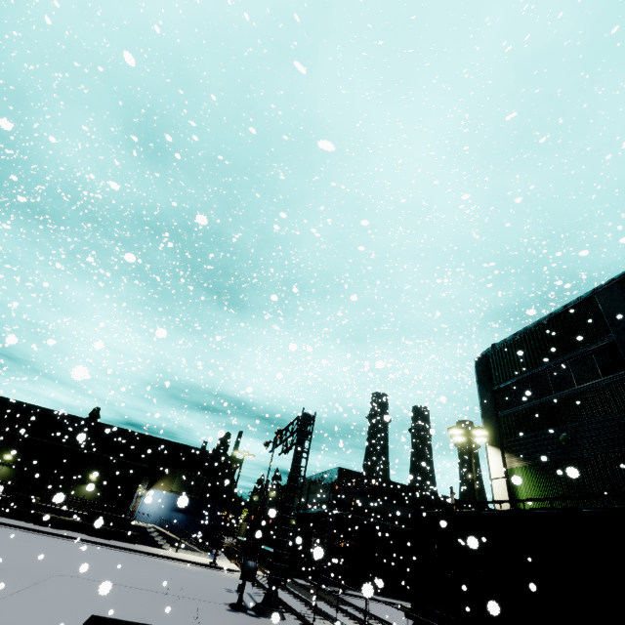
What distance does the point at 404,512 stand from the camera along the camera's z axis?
3762cm

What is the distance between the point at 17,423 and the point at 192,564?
99.8ft

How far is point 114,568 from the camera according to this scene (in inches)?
707

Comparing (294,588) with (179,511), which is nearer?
(294,588)

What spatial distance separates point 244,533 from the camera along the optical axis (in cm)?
5588

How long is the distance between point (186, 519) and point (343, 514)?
20.3 meters

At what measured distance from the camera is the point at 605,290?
48.3ft

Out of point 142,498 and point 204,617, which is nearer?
point 204,617

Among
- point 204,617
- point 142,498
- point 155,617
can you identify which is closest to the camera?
point 155,617

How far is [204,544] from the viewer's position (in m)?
36.0

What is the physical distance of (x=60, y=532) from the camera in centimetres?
2534

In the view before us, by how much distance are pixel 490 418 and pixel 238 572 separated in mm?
24576

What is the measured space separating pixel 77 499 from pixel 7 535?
1117cm

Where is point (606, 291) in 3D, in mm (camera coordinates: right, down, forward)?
(13824, -986, 14672)

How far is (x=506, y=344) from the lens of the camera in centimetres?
1952

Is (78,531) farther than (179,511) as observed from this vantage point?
No

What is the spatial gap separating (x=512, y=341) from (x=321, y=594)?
24529mm

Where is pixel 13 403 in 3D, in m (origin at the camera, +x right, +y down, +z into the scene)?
(-37.32, 11.39, 38.97)

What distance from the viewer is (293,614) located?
15.0 metres

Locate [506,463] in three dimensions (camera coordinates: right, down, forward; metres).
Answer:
(10.46, 8.14, 16.86)

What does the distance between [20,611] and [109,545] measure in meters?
21.6

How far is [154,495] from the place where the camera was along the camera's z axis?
39.5 metres

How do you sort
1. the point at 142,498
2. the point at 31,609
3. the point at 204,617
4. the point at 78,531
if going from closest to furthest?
the point at 31,609
the point at 204,617
the point at 78,531
the point at 142,498
